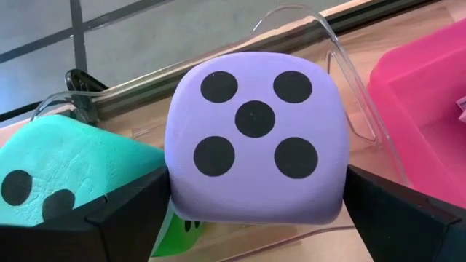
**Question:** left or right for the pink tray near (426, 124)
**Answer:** right

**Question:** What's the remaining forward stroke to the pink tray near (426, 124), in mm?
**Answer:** 136 millimeters

